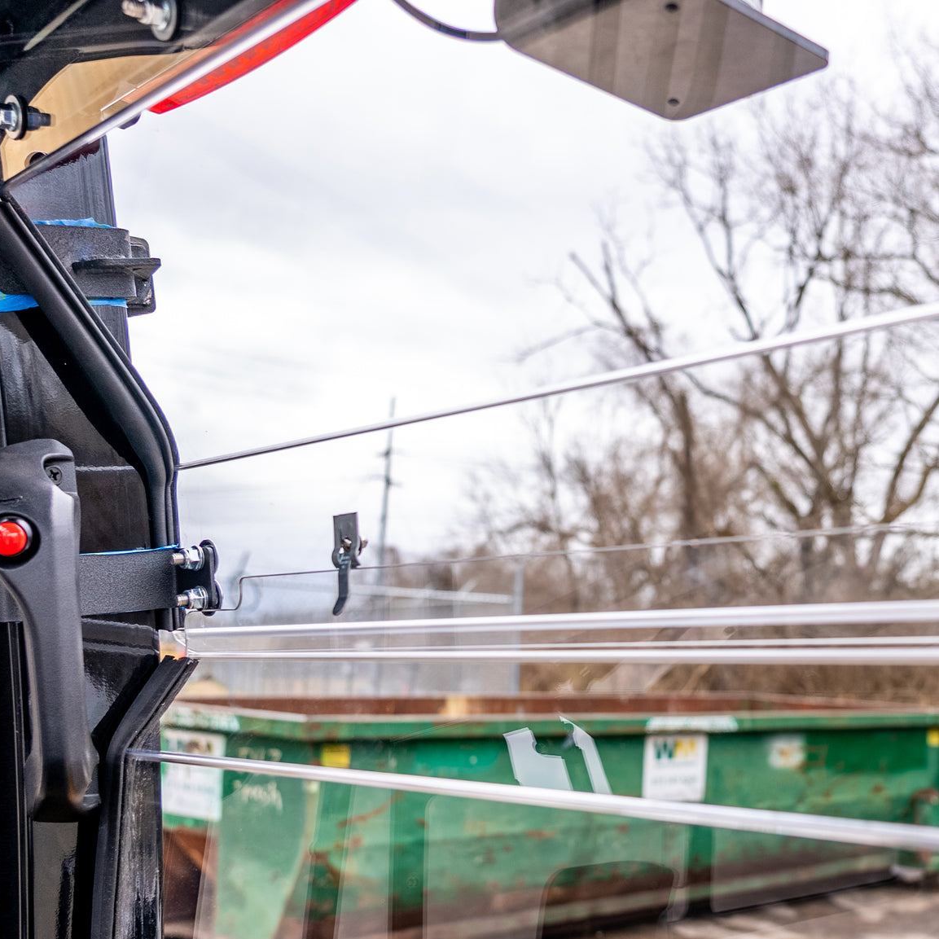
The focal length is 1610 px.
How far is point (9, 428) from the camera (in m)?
1.01
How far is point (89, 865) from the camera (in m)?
1.01
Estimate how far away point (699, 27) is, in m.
0.81
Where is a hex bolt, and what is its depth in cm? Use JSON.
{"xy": [13, 116], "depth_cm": 94.1}
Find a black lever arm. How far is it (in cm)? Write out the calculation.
Position in the image: (44, 603)
Edges: (20, 446), (72, 818)
Apparent size = √((72 − 20)² + (818 − 446)²) = 376 px
Real size ≈ 21.4 cm
Depth = focal length × real size / apparent size = 1610 × 21.4 / 376 = 91.6 cm
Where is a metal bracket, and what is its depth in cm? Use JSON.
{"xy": [133, 583], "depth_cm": 98.7}
